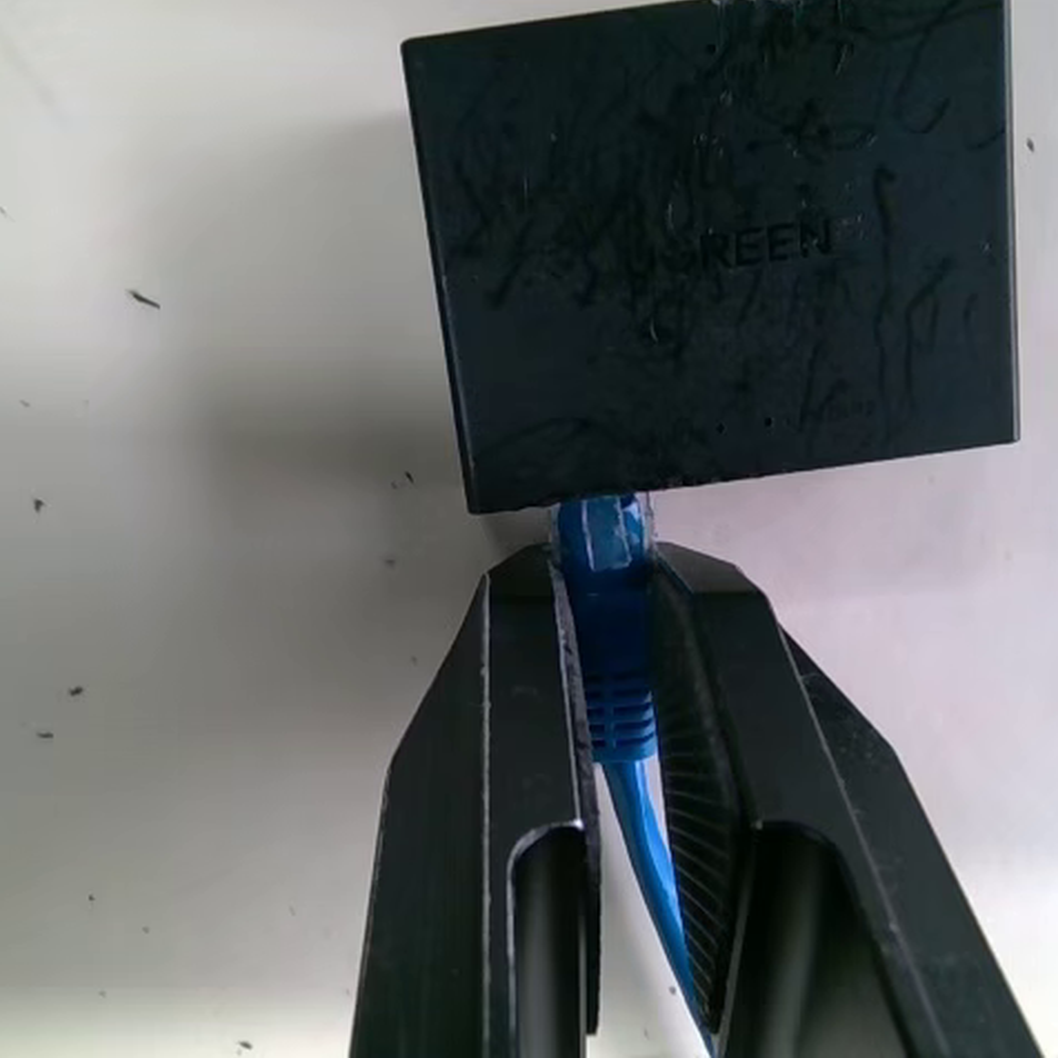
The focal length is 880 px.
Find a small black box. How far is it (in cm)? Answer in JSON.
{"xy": [721, 218], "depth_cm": 7.3}
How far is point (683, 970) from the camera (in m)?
0.098
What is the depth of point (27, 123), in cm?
9.3
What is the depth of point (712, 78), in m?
0.071
